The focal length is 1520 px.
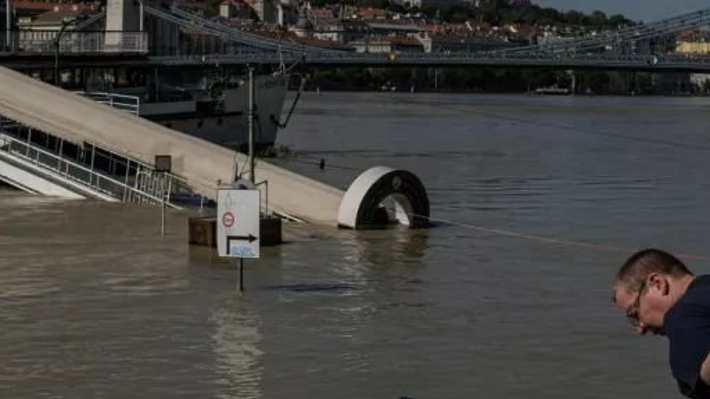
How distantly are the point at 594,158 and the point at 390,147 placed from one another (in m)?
9.27

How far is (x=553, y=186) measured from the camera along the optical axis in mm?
39701

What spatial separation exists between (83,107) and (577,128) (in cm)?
4699

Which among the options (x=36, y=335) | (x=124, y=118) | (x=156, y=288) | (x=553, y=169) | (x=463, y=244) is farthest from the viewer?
(x=553, y=169)

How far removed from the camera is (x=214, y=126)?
166 ft

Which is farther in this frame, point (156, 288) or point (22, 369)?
point (156, 288)

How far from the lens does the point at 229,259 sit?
22804 millimetres

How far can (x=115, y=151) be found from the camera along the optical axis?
106ft

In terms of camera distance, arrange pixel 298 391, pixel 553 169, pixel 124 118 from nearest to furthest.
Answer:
pixel 298 391 < pixel 124 118 < pixel 553 169

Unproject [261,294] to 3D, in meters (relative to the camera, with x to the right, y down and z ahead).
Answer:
(-1.21, 1.23, 19.69)

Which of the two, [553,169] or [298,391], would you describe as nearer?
[298,391]

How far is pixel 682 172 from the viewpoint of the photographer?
4556 cm

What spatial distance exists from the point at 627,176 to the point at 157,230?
2010 cm

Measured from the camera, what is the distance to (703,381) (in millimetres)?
3821

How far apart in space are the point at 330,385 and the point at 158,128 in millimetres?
19037

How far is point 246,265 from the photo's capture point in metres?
22.4

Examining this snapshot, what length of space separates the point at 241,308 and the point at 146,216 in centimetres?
1153

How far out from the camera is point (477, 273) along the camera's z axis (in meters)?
21.9

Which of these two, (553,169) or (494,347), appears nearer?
(494,347)

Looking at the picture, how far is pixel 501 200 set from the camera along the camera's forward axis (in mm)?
35162

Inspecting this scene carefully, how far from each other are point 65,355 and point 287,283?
5.69m

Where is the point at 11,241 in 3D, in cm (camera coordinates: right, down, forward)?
(-574, 71, 2566)

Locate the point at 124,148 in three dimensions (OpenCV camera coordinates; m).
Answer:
(-4.82, -1.06, 31.99)
